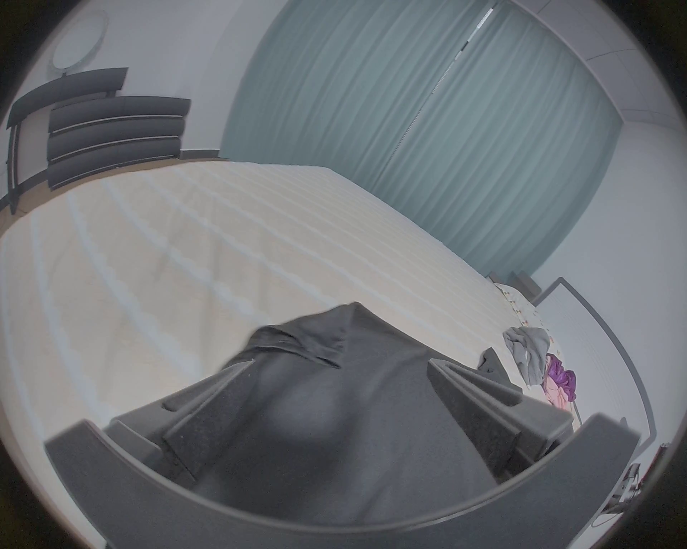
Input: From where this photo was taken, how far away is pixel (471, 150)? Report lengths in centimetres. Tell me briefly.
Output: Seen from the camera, pixel (471, 150) lies at a depth of 102.5 centimetres.
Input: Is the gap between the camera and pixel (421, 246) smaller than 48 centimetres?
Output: no
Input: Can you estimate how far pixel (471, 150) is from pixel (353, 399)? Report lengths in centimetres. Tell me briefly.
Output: Pixel (353, 399) and pixel (471, 150) are 163.0 centimetres apart.
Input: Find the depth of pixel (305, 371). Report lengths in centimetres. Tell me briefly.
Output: The range from the camera to pixel (305, 371) is 15.5 centimetres.
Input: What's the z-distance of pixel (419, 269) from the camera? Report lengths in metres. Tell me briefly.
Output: The camera sees pixel (419, 269) at a depth of 0.505 metres.
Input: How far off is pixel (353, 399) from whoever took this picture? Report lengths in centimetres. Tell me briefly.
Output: Pixel (353, 399) appears at a camera distance of 15.5 centimetres.
